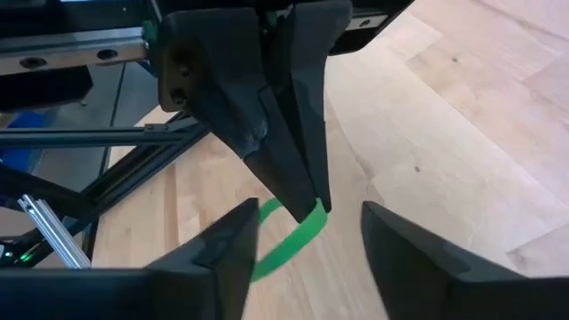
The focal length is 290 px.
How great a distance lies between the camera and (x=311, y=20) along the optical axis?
104mm

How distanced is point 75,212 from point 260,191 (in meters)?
0.353

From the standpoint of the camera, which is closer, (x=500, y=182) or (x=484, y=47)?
(x=500, y=182)

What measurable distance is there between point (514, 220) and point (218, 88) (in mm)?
208

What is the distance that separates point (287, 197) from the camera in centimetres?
11.1

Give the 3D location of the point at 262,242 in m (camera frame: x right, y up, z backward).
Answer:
(-0.023, -0.080, -0.290)

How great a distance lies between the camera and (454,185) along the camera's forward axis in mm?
220

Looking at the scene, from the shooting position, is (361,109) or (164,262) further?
(361,109)

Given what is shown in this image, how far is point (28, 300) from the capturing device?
0.036 meters

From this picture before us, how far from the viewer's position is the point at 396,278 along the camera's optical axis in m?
0.079

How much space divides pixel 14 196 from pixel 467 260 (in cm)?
55.5

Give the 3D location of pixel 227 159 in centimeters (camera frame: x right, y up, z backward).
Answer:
(-7.8, 0.3, -38.6)

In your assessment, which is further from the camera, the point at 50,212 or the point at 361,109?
the point at 50,212

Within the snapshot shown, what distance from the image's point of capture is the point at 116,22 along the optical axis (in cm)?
9.8

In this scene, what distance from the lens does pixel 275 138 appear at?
0.340ft

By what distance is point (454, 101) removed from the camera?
25.2cm
